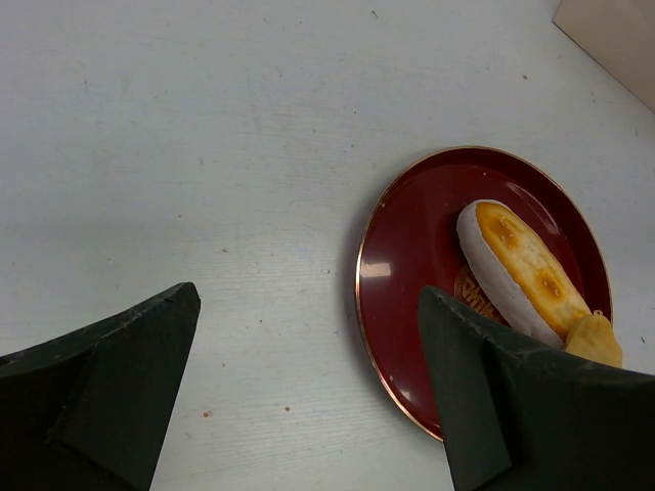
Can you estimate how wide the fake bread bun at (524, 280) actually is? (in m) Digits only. 0.073
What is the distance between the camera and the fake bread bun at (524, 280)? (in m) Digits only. 0.375
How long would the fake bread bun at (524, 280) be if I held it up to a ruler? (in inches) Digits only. 6.0
